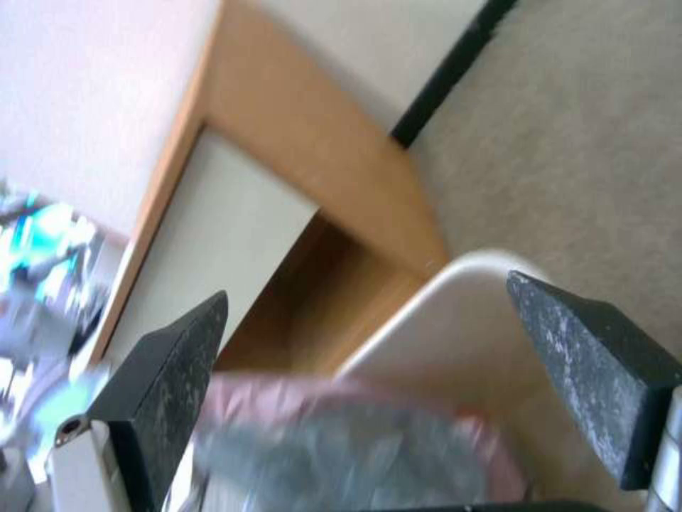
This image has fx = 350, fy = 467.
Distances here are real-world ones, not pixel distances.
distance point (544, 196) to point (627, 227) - 11 centimeters
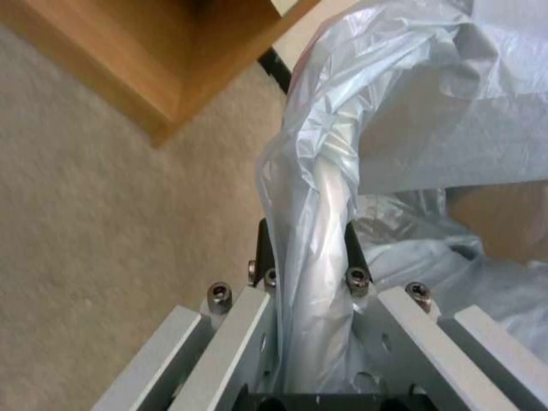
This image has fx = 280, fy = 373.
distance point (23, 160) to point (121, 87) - 13 centimeters
